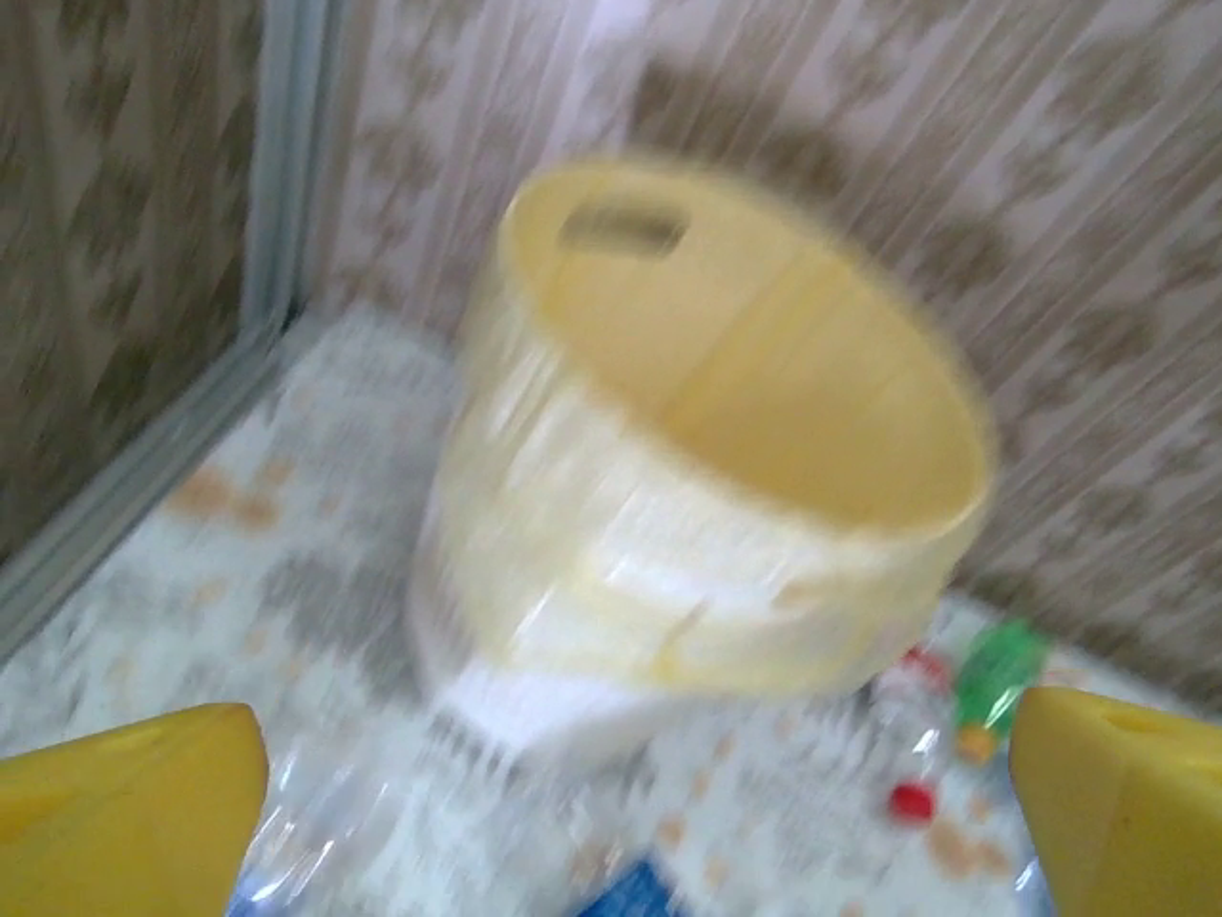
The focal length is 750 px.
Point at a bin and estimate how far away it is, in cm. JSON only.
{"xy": [631, 554], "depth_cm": 27.5}
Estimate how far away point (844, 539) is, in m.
0.270
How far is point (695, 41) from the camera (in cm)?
49.7
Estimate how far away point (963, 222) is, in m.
0.544
